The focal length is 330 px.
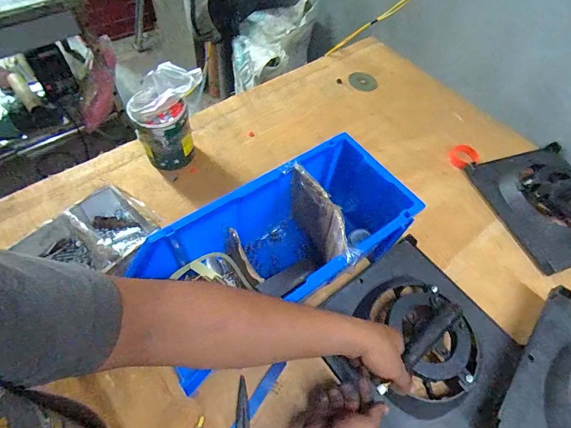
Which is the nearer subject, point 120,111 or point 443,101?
point 443,101

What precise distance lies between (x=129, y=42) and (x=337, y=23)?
4.411ft

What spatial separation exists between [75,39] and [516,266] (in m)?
1.874

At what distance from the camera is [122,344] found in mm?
283

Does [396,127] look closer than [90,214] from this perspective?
No

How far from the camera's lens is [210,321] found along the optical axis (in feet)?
1.072

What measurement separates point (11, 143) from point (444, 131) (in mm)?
1596

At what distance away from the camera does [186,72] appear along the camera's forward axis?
2.050ft

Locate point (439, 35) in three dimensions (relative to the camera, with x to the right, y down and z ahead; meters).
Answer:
(0.420, -0.487, 0.900)

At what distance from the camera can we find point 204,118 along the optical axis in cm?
81.1

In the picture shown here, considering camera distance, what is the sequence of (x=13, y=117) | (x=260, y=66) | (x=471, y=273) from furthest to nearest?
(x=13, y=117) → (x=260, y=66) → (x=471, y=273)

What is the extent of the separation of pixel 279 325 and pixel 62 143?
1.494 meters

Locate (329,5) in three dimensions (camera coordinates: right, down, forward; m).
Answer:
(0.150, -0.707, 1.120)

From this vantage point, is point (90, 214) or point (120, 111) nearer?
point (90, 214)

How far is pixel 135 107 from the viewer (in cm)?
64.1

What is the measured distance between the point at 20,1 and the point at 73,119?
0.503 metres

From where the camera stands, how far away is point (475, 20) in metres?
0.829

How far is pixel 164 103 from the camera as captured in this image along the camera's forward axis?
626 mm

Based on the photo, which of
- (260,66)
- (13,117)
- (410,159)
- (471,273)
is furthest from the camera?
(13,117)

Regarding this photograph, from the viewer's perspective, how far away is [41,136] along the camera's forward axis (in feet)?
4.535

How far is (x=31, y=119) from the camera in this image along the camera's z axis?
1399 millimetres

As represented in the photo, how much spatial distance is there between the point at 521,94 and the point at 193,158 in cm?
86.0

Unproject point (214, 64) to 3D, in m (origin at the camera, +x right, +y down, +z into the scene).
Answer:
(-0.311, -0.650, 1.439)
